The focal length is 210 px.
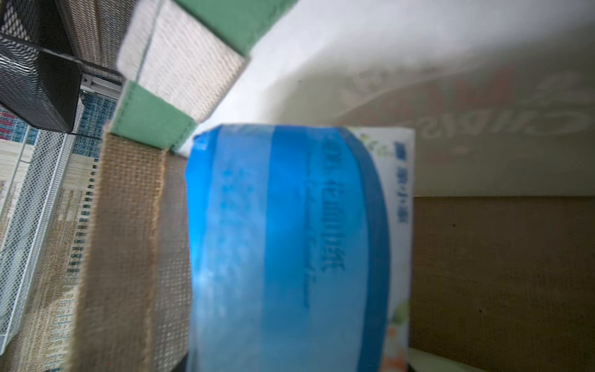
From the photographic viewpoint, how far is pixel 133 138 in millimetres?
109

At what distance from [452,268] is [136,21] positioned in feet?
0.823

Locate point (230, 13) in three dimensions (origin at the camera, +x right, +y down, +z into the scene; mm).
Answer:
(-20, -50, 66)

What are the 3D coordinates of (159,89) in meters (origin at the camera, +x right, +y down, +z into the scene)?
(-0.055, -0.036, 0.085)

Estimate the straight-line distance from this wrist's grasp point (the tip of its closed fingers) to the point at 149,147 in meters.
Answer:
0.110

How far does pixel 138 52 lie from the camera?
72 mm

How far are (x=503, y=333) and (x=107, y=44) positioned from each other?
2.123ft

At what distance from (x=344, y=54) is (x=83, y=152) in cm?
67.4

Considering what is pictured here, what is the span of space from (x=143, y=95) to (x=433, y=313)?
25.6cm

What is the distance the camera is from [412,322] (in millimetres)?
82

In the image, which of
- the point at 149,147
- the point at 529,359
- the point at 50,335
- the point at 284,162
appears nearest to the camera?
the point at 284,162

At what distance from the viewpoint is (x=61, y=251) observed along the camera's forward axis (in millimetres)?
466

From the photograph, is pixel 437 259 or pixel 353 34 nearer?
pixel 353 34

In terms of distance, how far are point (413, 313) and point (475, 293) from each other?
5.43 inches

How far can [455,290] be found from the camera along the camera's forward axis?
179 millimetres

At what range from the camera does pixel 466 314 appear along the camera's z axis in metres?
0.171

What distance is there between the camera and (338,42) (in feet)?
0.213

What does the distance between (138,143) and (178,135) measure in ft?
0.079

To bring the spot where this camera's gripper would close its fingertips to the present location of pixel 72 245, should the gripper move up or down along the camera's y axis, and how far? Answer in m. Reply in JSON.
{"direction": "down", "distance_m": 0.079}

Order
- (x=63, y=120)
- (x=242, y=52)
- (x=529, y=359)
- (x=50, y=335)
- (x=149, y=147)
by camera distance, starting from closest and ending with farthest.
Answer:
(x=242, y=52) → (x=149, y=147) → (x=529, y=359) → (x=63, y=120) → (x=50, y=335)

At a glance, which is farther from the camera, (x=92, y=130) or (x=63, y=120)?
(x=92, y=130)

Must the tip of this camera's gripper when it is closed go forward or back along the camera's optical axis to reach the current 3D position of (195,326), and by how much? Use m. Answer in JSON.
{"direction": "back", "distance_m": 0.040}

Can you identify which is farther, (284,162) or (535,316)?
(535,316)

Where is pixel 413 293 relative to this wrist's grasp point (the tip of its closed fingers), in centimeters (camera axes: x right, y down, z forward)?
(11.5, 4.8, 10.7)

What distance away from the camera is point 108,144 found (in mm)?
105

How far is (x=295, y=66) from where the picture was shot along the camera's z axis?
7.8cm

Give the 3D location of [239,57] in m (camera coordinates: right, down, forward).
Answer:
(-0.020, -0.044, 0.077)
